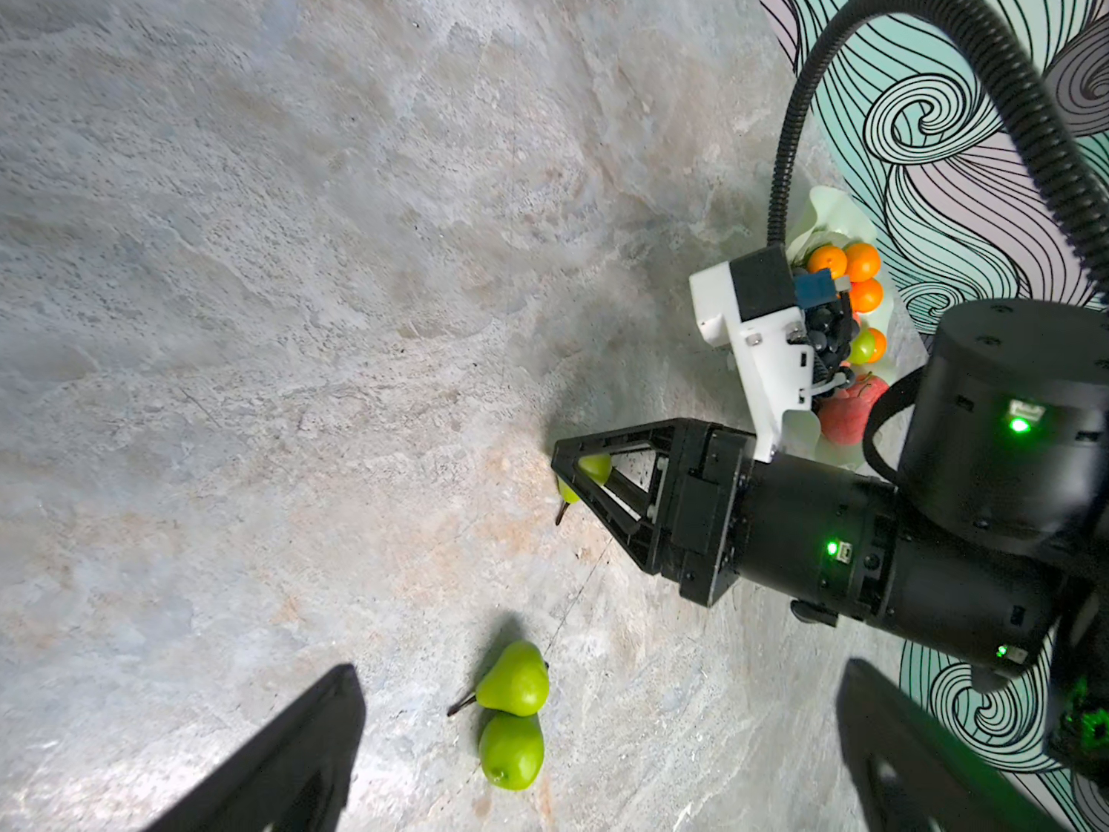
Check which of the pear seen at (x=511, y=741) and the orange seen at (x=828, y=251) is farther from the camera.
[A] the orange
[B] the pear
[A]
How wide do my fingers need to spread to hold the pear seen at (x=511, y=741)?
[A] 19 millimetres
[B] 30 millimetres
[B]
